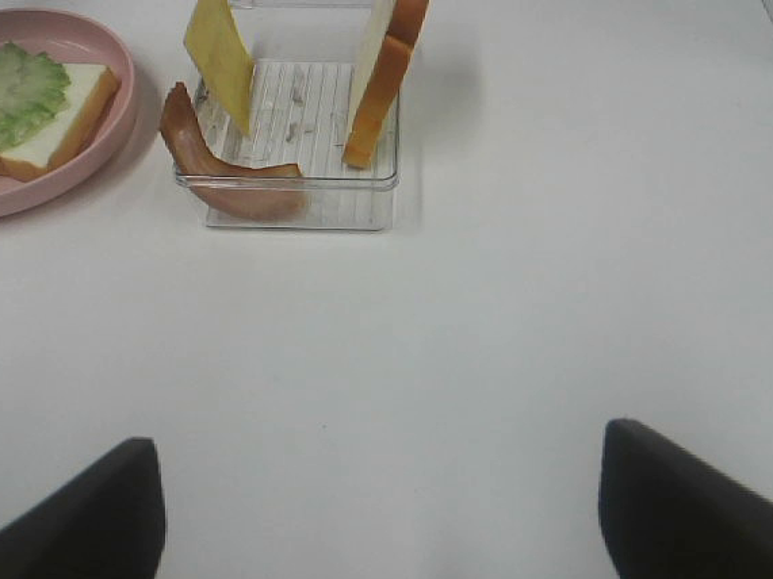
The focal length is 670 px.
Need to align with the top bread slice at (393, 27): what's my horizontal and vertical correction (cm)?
1.9 centimeters right, then 7.9 centimeters up
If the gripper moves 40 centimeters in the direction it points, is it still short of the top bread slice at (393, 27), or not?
no
